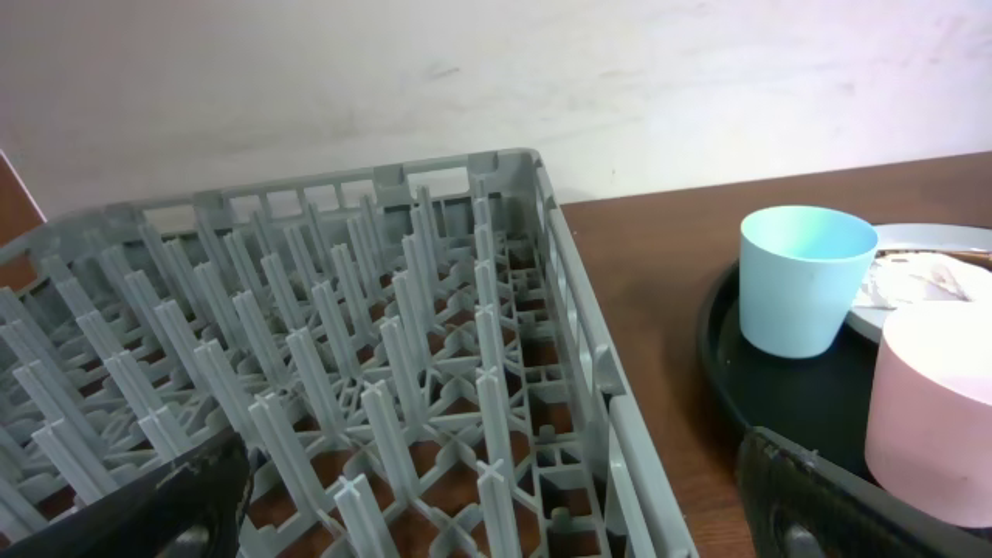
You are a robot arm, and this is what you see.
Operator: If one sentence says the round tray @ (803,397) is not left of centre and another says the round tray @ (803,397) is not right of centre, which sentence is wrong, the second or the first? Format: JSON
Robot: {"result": "the second"}
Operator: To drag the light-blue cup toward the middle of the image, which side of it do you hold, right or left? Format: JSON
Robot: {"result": "left"}
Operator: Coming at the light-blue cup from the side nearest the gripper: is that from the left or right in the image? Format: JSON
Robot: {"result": "left"}
